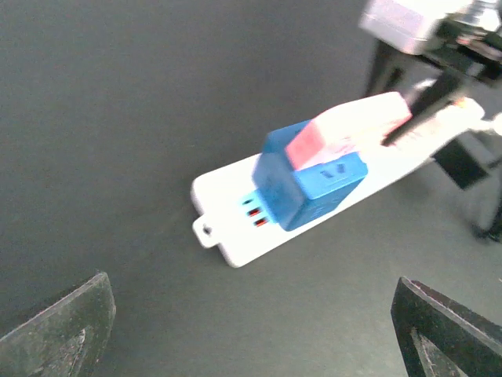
Q: If the photo were flipped vertically, which side would the pink plug be on, left or right?
Options: right | left
A: right
Q: Laying a cloth over one half of the frame, left or right, which half leaves the pink plug uncovered?
Options: left | right
A: left
